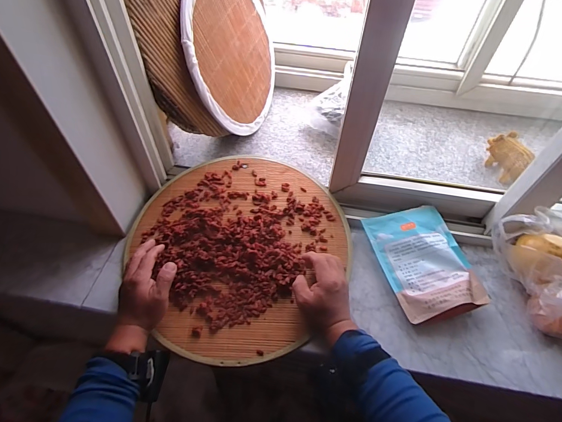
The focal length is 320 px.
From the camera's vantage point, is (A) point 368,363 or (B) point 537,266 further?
(B) point 537,266

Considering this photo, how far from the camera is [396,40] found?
41.7cm

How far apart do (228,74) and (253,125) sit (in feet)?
0.487

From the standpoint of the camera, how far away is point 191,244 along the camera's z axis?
58.0 centimetres

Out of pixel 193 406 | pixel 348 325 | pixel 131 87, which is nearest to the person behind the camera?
pixel 348 325

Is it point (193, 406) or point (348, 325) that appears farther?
point (193, 406)

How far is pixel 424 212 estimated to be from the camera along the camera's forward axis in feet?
2.046

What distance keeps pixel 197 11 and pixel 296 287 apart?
55.1 cm

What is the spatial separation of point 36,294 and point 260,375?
2.121 feet

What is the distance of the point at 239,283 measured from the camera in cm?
54.0

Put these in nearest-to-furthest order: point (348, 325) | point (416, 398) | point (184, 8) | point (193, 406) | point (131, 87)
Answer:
point (416, 398), point (348, 325), point (131, 87), point (184, 8), point (193, 406)

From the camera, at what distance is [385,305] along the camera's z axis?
0.547 m

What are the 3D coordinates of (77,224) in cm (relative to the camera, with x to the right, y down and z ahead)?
(-37.8, 2.6, 59.0)

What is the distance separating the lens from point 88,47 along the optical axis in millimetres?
442

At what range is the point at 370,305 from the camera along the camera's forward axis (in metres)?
0.548

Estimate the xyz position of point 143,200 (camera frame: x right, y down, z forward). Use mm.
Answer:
(-283, -21, 653)

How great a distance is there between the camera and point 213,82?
66.7cm

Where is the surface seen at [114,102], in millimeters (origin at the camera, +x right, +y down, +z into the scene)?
(-271, -177, 518)

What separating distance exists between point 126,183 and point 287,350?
41.6 cm

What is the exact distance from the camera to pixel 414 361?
1.619 ft

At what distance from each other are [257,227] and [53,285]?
1.201 ft

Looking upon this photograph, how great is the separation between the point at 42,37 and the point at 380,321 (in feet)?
2.013

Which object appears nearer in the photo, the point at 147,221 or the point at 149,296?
the point at 149,296
